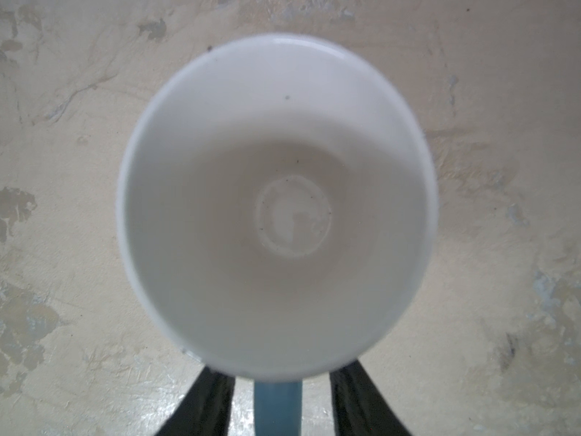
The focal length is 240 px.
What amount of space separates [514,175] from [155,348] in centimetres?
26.3

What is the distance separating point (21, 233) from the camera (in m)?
0.18

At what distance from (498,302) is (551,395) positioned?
0.06m

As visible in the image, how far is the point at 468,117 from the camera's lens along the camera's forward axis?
6.36 inches

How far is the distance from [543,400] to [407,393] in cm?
7.9

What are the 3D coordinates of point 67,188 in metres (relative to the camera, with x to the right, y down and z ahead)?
(-0.170, -0.021, 0.181)

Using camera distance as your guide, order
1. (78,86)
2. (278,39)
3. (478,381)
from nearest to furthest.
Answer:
(278,39) → (478,381) → (78,86)

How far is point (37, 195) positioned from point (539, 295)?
0.35 metres

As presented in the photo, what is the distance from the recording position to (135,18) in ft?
0.59

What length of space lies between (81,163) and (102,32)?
3.75 inches

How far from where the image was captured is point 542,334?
156 mm

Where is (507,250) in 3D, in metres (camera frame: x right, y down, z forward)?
(0.136, 0.019, 0.158)

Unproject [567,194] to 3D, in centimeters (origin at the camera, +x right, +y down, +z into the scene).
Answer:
(17.1, -1.4, 15.6)

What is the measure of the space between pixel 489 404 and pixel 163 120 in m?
0.23

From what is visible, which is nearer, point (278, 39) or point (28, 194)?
point (278, 39)

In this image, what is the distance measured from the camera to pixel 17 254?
18.2 cm

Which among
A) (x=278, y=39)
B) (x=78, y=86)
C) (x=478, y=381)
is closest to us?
(x=278, y=39)

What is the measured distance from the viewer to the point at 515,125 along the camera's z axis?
0.523ft

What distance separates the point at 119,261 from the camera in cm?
17.6

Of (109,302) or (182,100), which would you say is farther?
(109,302)

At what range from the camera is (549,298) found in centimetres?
15.6

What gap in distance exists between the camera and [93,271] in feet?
0.58

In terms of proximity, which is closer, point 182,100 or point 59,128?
point 182,100
